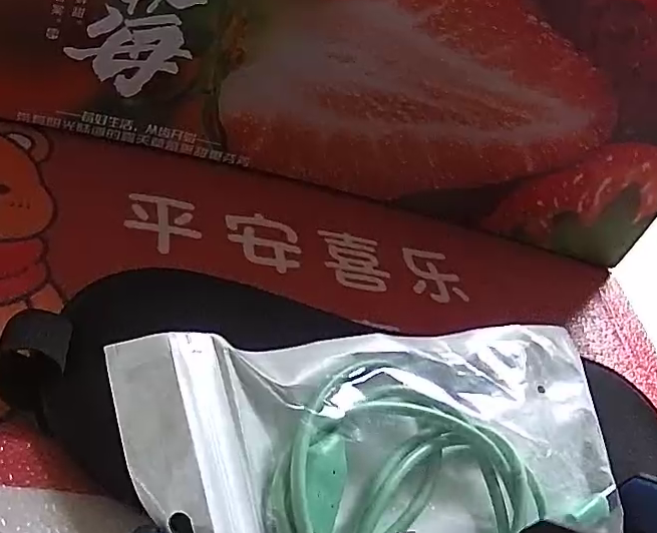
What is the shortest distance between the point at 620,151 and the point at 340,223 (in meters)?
0.13

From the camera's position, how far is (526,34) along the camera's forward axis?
0.857ft

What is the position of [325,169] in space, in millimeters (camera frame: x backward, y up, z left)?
(-292, 38, 1)

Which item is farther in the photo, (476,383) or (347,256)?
(347,256)

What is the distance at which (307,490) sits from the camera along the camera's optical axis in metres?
0.16

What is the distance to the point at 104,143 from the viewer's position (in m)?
0.27

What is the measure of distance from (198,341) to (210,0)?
0.13m

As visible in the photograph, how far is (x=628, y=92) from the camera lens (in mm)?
285

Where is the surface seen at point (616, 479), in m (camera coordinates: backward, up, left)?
(-0.234, -0.069, -0.099)

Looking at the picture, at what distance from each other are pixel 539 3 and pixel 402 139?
75 millimetres

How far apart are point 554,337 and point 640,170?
0.393ft

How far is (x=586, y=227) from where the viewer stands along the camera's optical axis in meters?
0.34

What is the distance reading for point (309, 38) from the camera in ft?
0.83

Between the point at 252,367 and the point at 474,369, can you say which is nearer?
the point at 252,367

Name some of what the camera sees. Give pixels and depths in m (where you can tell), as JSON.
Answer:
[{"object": "black eye mask", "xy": [127, 335]}, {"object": "strawberry box", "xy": [338, 64], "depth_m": 0.261}]

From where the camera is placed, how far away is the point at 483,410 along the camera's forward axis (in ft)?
0.66

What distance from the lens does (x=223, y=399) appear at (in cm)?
16.3

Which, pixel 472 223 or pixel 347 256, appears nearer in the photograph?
pixel 347 256
